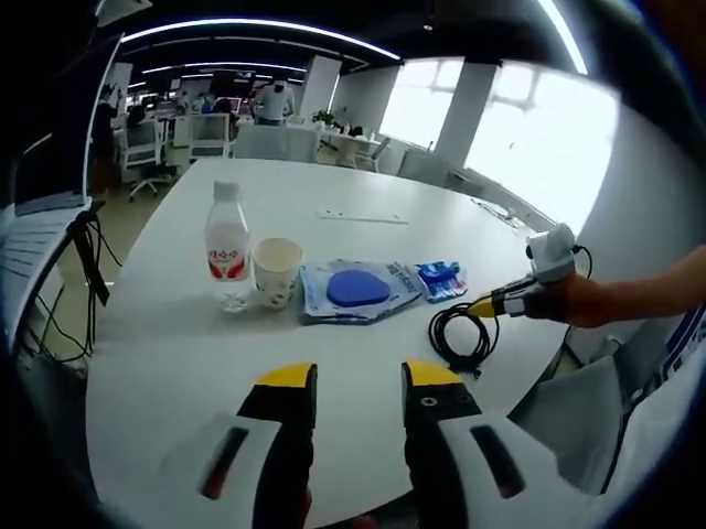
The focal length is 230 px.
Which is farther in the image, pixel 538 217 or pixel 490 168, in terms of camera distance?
pixel 490 168

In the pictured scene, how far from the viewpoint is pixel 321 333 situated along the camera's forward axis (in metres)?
0.30

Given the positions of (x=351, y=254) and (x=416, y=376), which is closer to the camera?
(x=416, y=376)

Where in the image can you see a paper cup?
[275,270]

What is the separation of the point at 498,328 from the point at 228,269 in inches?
17.56

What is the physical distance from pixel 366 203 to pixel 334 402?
2.111 feet

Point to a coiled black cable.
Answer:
(463,336)

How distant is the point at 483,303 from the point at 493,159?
2876mm

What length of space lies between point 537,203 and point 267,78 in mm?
6578

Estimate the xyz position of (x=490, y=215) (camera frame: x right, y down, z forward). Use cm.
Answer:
(84.4, -31.0, 131.6)

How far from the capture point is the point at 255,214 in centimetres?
50.9

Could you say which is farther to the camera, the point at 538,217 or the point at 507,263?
the point at 538,217

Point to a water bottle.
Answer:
(225, 245)

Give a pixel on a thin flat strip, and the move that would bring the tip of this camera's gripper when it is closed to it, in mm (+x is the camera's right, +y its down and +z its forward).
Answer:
[362,216], offset (10, -183, 528)

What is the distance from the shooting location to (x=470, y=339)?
14.07 inches

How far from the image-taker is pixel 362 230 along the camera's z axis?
22.74 inches

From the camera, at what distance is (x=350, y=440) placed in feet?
0.62

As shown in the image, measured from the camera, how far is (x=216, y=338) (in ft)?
0.78

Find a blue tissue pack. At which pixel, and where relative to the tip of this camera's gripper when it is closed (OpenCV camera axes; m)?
[441, 278], offset (0.172, -0.020, 0.336)

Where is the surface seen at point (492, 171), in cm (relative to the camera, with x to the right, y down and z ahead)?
(166.4, -115.5, 241.6)

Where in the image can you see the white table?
(167, 364)

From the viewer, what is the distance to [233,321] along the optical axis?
267 mm

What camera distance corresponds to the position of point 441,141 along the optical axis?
298.2cm
